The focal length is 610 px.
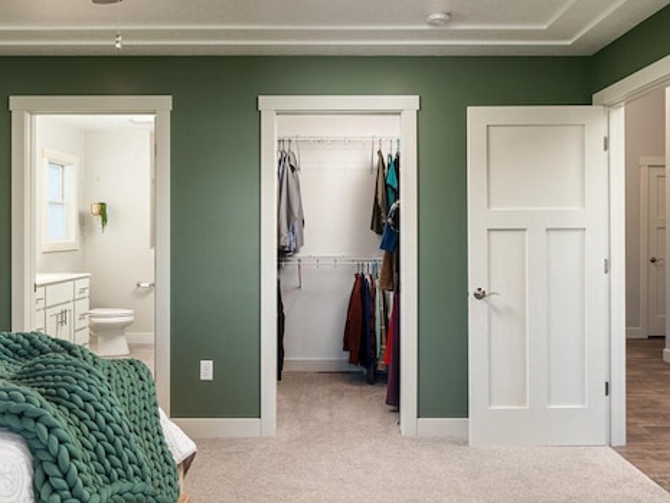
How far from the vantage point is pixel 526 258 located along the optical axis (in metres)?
3.57

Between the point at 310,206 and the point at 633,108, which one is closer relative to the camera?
the point at 310,206

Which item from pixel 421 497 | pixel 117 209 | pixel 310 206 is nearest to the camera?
pixel 421 497

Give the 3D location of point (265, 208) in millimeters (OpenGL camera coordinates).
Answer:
(-421, 263, -3735)

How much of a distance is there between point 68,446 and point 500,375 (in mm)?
2840

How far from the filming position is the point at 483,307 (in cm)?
355

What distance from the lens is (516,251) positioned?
3.58 metres

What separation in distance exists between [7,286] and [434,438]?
274cm

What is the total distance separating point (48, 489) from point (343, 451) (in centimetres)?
249

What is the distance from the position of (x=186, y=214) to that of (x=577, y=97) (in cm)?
249

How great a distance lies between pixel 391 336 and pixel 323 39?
2.00 meters

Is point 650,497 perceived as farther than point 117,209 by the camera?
No

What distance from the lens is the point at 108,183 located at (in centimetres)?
689

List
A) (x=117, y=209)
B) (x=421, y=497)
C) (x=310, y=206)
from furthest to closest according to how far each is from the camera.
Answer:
(x=117, y=209) → (x=310, y=206) → (x=421, y=497)

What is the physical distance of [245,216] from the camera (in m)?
3.74

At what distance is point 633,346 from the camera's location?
6.50 meters

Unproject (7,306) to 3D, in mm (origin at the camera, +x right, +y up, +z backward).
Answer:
(-1992, -333, -3726)

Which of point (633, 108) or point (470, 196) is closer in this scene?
point (470, 196)

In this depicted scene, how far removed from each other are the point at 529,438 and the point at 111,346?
13.7ft

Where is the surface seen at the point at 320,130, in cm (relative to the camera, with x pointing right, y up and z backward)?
(-13, 108, -546)

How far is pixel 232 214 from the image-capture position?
3.74 meters

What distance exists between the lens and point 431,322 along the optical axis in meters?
3.76

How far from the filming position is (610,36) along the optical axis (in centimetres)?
340
